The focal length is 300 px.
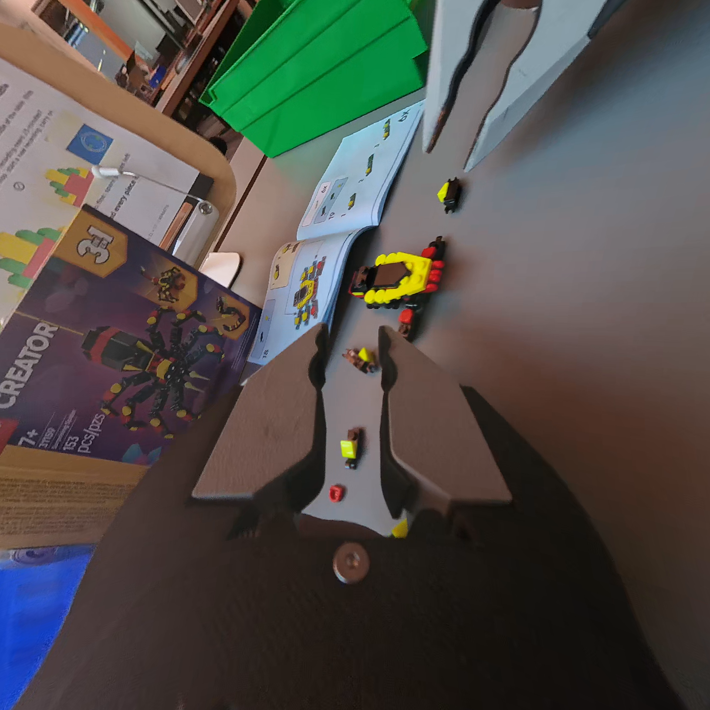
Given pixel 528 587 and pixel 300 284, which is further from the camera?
pixel 300 284

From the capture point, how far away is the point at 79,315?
182mm

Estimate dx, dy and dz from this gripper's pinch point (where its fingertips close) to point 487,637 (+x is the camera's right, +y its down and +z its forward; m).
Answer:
(0.019, 0.055, -0.110)

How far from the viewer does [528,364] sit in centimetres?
13.3

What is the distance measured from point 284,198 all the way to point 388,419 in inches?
14.16

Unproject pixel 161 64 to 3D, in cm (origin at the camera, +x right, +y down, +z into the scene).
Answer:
(-296.9, -445.7, 457.7)

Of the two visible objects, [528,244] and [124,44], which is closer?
[528,244]

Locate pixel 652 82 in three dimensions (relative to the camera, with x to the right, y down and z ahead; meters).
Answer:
(0.147, -0.135, 0.147)

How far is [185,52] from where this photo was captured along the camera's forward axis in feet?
5.308

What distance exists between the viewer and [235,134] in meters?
2.767

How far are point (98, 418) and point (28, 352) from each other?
5.1 centimetres

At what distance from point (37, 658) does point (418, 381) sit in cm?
24.4

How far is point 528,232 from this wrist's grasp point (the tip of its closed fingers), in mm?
104

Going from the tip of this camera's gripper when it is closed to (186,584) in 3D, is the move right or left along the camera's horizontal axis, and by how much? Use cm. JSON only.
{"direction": "left", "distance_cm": 2.7}

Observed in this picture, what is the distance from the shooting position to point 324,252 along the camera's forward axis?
0.751 ft

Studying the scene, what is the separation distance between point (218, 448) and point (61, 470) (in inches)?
7.18

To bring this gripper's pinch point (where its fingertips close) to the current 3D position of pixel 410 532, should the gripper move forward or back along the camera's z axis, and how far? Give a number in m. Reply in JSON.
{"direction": "back", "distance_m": 0.095}

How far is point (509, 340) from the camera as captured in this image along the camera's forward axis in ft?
0.466

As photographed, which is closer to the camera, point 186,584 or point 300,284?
point 186,584

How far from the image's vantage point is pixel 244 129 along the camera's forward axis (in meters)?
0.400

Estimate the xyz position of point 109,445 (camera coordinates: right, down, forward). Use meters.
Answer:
(-0.161, 0.059, 0.195)

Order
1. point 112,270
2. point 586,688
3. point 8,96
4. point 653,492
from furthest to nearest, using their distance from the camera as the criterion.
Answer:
point 8,96, point 112,270, point 653,492, point 586,688

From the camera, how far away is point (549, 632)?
0.043 metres

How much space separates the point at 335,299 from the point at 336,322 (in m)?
0.018

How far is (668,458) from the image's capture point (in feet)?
0.320

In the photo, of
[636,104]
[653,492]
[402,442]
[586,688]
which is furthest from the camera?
[636,104]

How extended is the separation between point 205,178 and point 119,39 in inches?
279.81
